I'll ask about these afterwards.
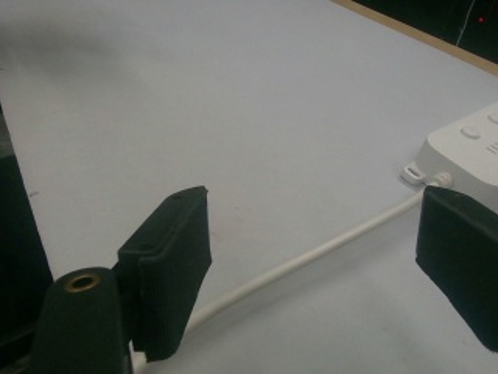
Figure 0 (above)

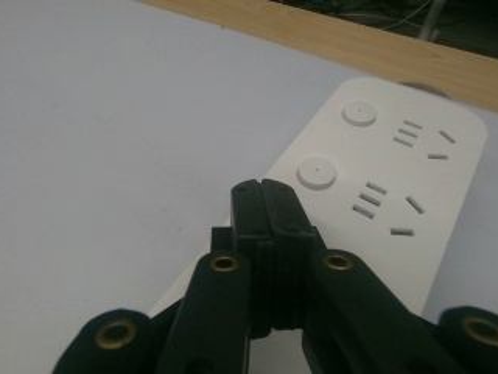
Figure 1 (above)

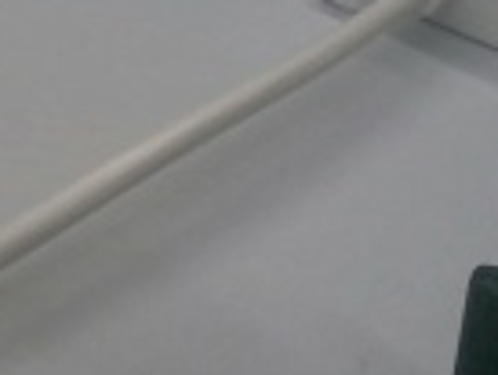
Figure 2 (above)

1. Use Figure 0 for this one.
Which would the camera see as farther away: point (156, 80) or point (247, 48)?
Point (247, 48)
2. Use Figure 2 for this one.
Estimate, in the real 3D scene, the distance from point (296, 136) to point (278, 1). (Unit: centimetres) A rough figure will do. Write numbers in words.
Six centimetres
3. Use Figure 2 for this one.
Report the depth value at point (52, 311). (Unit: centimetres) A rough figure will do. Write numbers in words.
Fifteen centimetres
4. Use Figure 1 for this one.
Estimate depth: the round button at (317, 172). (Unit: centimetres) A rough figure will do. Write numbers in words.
Thirteen centimetres
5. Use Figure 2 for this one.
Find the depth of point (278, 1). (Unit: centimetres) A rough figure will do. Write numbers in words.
Twenty-three centimetres
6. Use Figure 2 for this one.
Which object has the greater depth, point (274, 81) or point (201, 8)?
Point (201, 8)
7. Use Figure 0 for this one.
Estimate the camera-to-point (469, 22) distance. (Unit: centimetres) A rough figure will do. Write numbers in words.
One hundred seventy centimetres
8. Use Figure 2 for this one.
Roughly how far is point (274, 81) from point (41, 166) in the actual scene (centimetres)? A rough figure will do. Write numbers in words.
Five centimetres
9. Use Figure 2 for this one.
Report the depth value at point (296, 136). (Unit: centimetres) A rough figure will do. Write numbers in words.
Nineteen centimetres
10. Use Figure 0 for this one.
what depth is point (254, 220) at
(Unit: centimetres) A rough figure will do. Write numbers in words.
Twenty-two centimetres
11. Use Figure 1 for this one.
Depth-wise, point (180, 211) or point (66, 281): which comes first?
Point (66, 281)
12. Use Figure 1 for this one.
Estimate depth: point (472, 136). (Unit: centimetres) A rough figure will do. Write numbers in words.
Fifteen centimetres
